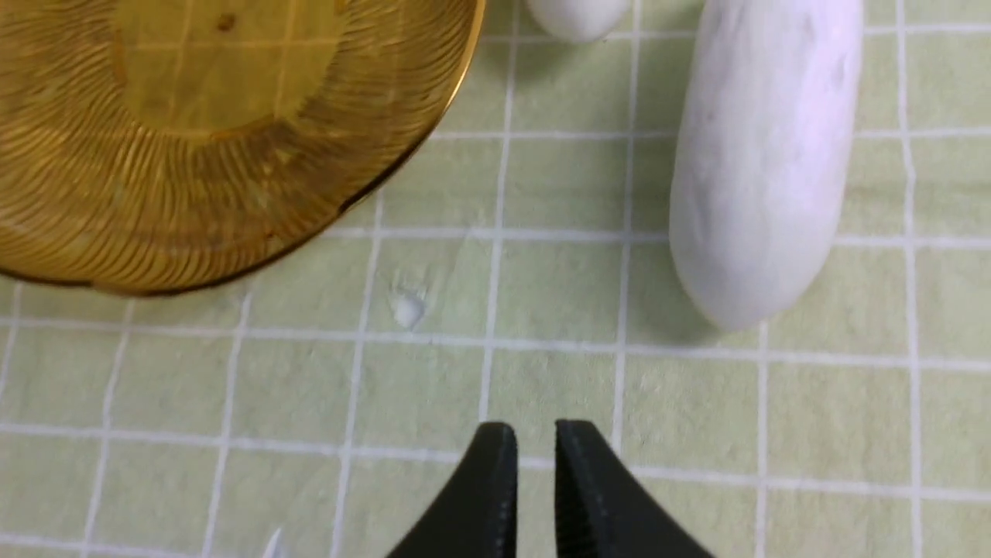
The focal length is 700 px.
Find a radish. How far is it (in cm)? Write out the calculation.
Pixel: (765, 134)
Opposite edges: (677, 150), (846, 172)
Size in the image = √((846 − 677)² + (172 − 150)²) = 170 px
Real size ≈ 5.3 cm
Depth = focal length × real size ÷ size in the image = 700 × 5.3 ÷ 170 = 21.8 cm
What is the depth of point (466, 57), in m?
0.248
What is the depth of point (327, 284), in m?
0.277
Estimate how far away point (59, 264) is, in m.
0.267
